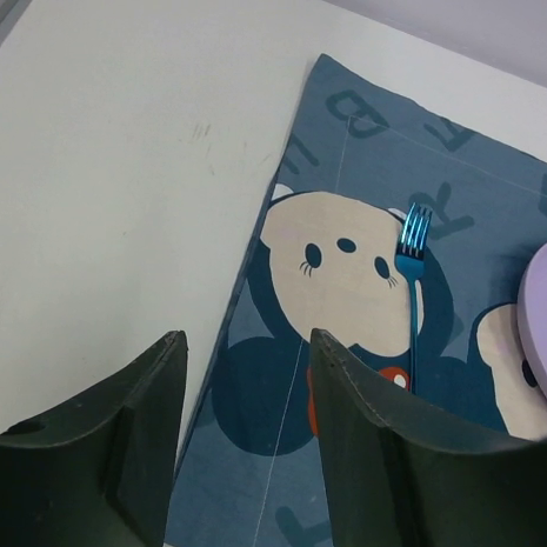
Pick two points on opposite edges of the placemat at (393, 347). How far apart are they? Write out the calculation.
Physical size ≈ 23.3 cm
Opposite edges: (235, 296), (542, 396)
Apparent size = √((542 - 235)² + (396 - 296)²) = 323 px
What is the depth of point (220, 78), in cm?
40.2
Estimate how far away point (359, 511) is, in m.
0.084
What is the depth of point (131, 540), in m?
0.083
